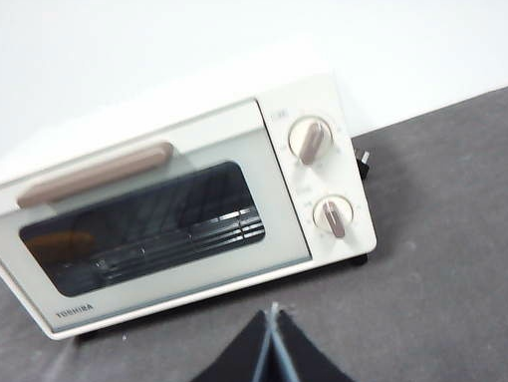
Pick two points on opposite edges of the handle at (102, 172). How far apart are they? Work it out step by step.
Real size ≈ 13.4 cm
Endpoints: (16, 202), (173, 149)
Size in the image = sqrt((173 - 16)^2 + (202 - 149)^2) = 166 px
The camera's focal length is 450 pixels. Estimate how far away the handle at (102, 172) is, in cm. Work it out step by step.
Depth = focal length * real size / size in the image = 450 * 13.4 / 166 = 36.3 cm
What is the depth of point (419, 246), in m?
0.453
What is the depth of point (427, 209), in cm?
50.3
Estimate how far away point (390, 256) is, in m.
0.454
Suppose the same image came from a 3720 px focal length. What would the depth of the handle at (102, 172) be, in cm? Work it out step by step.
Depth = focal length * real size / size in the image = 3720 * 13.4 / 166 = 300.3 cm
